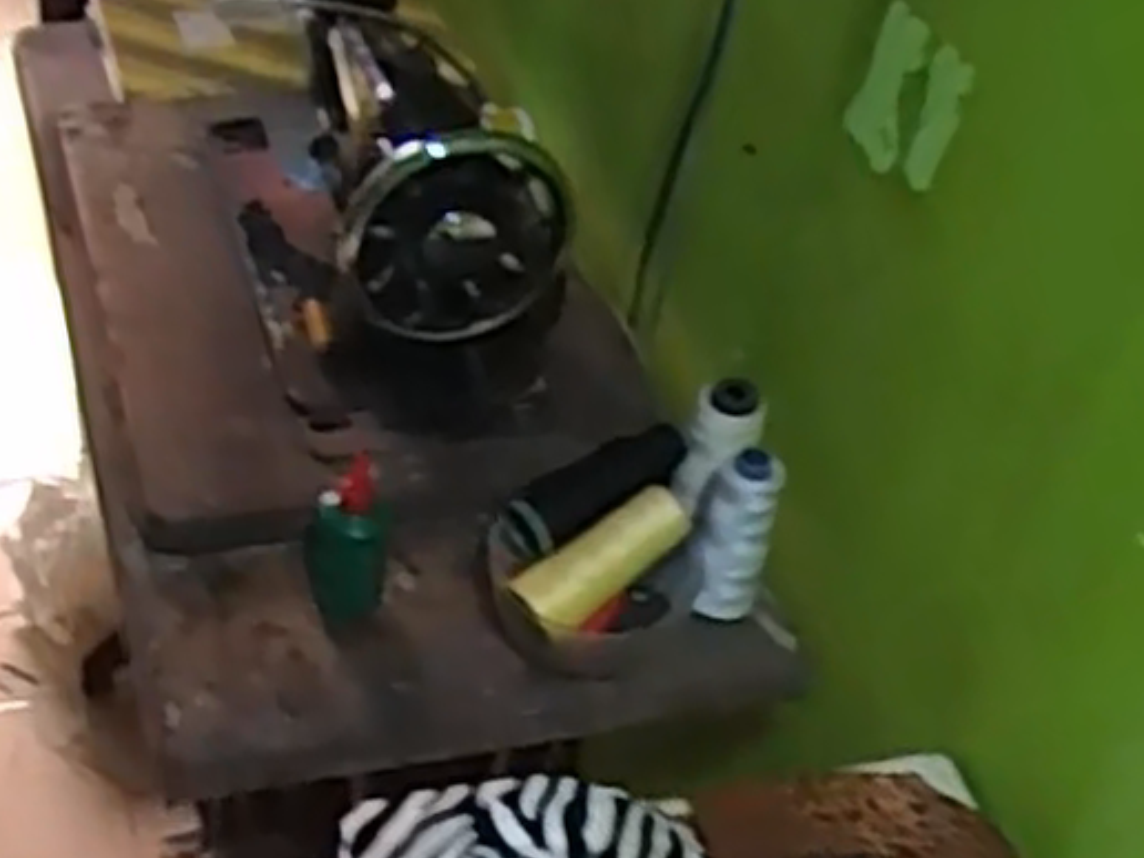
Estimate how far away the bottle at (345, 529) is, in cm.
95.4
